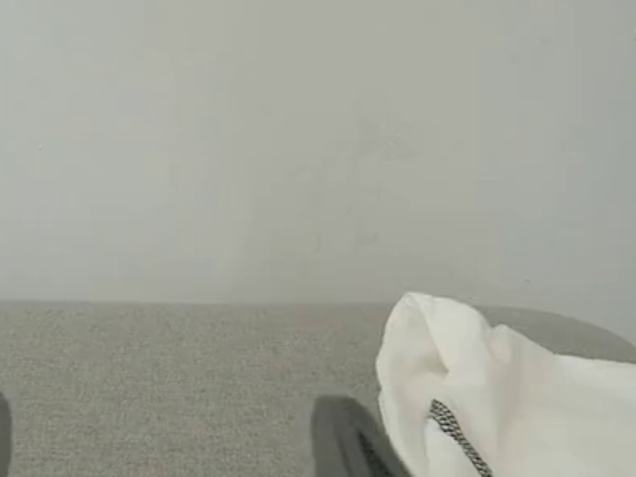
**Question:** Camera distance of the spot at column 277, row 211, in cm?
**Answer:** It's 58.0 cm away.

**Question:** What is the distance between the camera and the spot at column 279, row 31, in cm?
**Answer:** It's about 52.5 cm away.

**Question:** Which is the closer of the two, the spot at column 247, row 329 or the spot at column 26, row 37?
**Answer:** That would be the spot at column 247, row 329.

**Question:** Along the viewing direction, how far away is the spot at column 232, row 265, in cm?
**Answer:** I'd estimate 59.2 cm.

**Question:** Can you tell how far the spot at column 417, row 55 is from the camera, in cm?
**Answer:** Depth: 54.6 cm.

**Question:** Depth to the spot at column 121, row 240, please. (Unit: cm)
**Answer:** 57.0 cm from the camera.

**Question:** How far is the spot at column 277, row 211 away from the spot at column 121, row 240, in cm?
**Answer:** Roughly 11.6 cm in a straight line.

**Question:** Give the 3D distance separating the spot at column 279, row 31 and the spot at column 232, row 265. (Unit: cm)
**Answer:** Looks like 17.0 cm.

